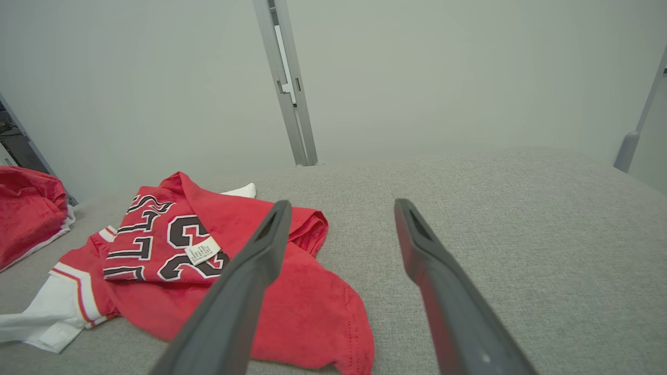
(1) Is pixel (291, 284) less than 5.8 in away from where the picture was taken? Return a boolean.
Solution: False
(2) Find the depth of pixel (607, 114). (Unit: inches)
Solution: 27.5 in.
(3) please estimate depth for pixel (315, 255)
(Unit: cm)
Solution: 27.7 cm.
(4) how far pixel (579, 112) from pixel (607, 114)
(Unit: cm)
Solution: 8.4 cm.
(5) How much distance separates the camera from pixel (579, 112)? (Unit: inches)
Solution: 27.8 in.
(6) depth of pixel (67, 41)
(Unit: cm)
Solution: 72.7 cm.
